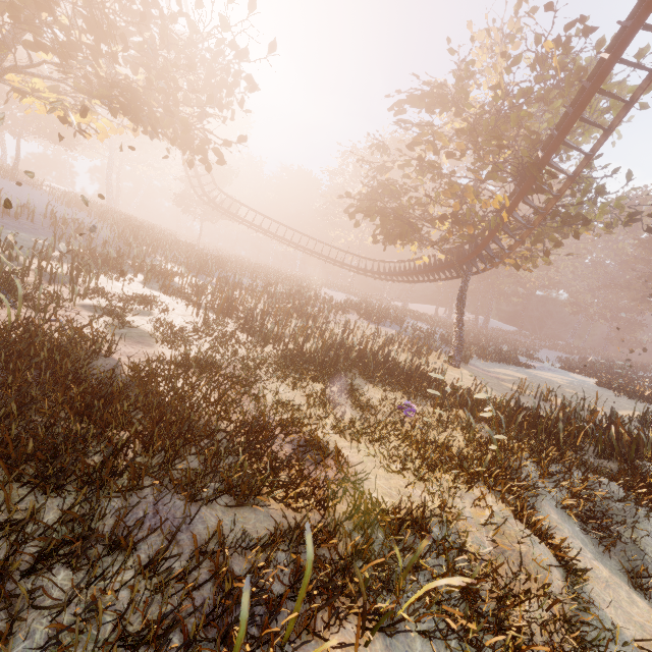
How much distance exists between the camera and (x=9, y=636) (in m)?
2.37

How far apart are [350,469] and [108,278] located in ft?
44.5

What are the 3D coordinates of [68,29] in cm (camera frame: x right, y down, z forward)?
(-595, -687, 755)

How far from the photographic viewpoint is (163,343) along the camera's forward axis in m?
9.48

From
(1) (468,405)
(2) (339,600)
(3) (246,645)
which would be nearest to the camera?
(3) (246,645)

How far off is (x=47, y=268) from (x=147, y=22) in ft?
29.0

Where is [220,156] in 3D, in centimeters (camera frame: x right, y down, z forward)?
(-384, -617, 1186)

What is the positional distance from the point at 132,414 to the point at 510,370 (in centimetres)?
2884

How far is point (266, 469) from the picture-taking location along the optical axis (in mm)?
5621

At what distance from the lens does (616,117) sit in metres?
12.1

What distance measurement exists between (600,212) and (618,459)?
14971 millimetres

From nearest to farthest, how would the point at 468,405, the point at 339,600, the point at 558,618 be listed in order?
the point at 339,600, the point at 558,618, the point at 468,405

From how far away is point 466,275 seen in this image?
70.9 feet

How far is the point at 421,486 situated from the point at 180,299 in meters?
13.2

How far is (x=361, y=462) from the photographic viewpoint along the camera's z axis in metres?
6.60

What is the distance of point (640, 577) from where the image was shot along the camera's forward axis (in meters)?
6.48

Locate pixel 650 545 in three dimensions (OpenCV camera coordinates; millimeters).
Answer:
(6886, 4659, 6918)

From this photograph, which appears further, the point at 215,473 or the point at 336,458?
the point at 336,458

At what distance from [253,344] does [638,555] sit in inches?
457

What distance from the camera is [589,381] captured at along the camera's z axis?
28.1 m

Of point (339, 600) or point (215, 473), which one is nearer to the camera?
point (339, 600)

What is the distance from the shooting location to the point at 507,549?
525cm

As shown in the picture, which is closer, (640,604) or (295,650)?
(295,650)
